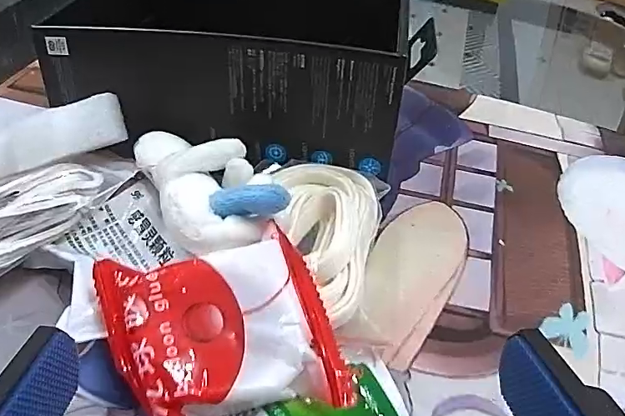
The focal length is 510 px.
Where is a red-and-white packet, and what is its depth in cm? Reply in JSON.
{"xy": [230, 330], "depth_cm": 14.3}
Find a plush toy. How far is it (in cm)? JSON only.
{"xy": [207, 218], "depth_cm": 16.8}
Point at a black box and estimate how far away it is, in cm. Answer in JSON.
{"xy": [276, 52], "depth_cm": 19.9}
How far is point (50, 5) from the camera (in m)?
0.522
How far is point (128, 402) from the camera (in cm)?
15.8
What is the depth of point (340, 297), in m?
0.174
